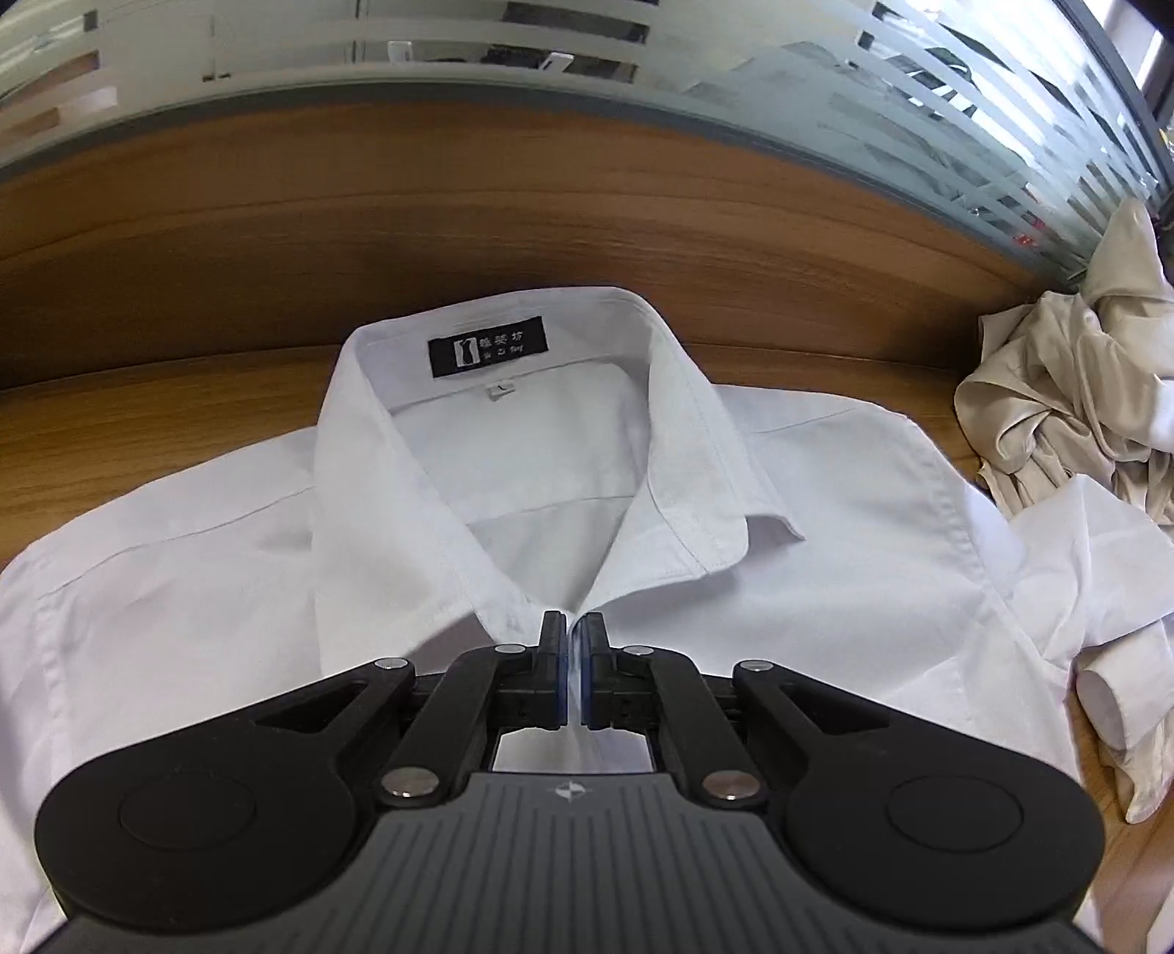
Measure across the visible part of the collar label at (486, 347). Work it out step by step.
Actual size ~ 5.8 cm
Endpoints: (429, 360), (544, 334)
Apparent size = sqrt((544 - 429)**2 + (360 - 334)**2) = 118 px
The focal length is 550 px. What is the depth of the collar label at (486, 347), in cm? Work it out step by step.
Distance from the camera = focal length * actual size / apparent size = 550 * 5.8 / 118 = 27.0 cm
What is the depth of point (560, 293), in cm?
26.1
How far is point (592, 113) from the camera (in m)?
0.191
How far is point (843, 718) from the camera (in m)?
0.076
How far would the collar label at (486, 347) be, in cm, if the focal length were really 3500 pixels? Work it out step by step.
Distance from the camera = focal length * actual size / apparent size = 3500 * 5.8 / 118 = 172.0 cm
